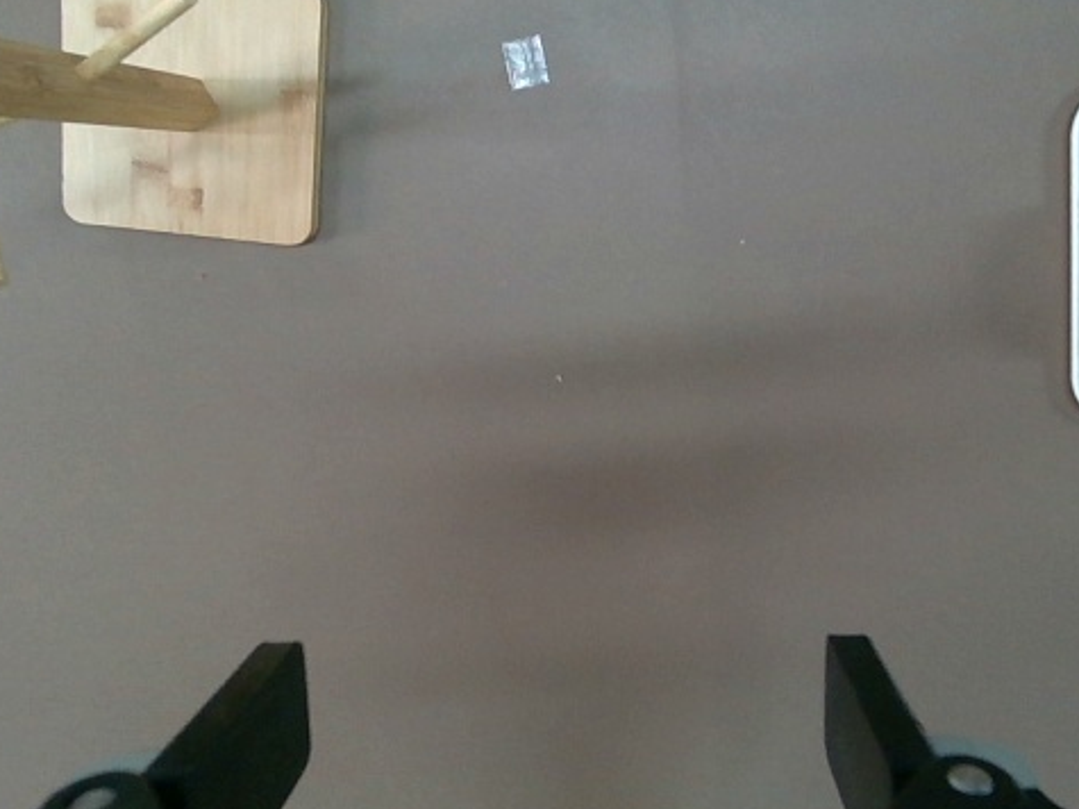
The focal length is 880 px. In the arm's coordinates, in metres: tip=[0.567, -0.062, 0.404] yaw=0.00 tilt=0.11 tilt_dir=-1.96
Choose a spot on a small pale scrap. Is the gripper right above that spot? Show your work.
Small pale scrap: at (525, 64)
Spot straight below the gripper: (638, 302)
Error right in the image ≈ -0.067 m
Error up in the image ≈ 0.150 m
Image right, in the arm's axes = (cos(yaw), sin(yaw)) = (cos(0.00), sin(0.00)) = (1.000, 0.000)
Image up, in the arm's axes = (-sin(yaw), cos(yaw)) = (0.000, 1.000)
Move = error right × image right + error up × image up = -0.067 × (1.000, 0.000) + 0.150 × (0.000, 1.000) = (-0.067, 0.150) m
Goal = tip + move = (0.567, -0.062) + (-0.067, 0.150) = (0.500, 0.088) m
Distance to move = √((-0.067)² + 0.150²) = 0.164 m
Lined up (within 0.02 m)? 0.164 ≥ 0.02, so no
